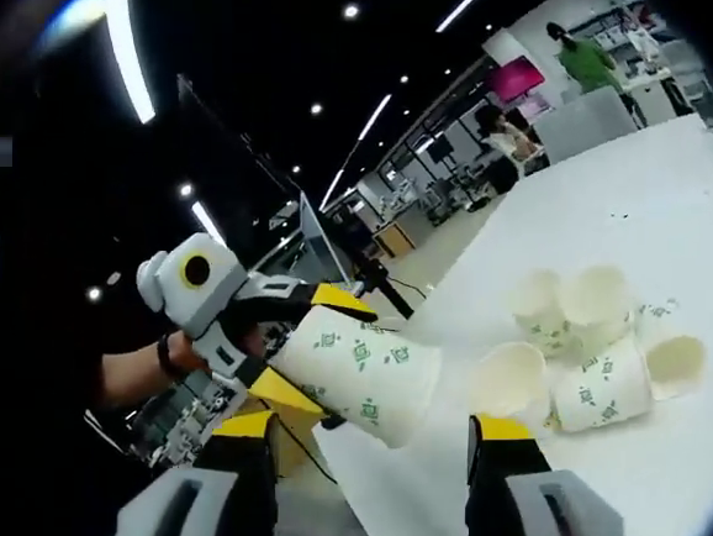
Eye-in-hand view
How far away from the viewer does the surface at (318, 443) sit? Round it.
43 cm
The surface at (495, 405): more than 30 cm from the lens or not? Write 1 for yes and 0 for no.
0
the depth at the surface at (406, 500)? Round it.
20 cm
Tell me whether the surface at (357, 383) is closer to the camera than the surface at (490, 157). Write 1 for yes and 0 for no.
1
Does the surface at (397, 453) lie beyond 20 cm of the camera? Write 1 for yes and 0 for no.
1
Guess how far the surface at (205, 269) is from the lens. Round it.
18 cm
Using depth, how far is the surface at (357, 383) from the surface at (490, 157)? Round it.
465 cm
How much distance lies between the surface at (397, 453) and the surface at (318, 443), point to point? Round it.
22 cm
